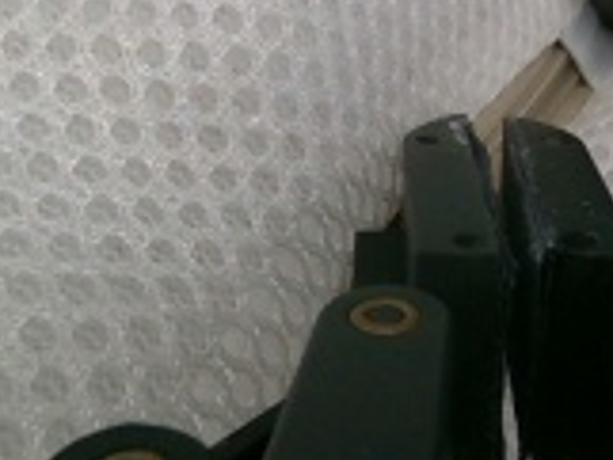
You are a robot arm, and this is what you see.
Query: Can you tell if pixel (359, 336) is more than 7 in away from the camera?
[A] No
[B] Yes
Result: A
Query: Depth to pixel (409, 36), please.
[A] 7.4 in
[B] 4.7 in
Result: B
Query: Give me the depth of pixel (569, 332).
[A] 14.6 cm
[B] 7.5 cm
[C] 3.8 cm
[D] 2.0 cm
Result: B
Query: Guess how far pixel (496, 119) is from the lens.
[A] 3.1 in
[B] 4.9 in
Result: B
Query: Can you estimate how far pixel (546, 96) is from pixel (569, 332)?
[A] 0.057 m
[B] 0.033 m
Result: A
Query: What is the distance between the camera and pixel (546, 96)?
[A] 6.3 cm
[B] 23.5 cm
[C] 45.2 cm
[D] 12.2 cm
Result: D
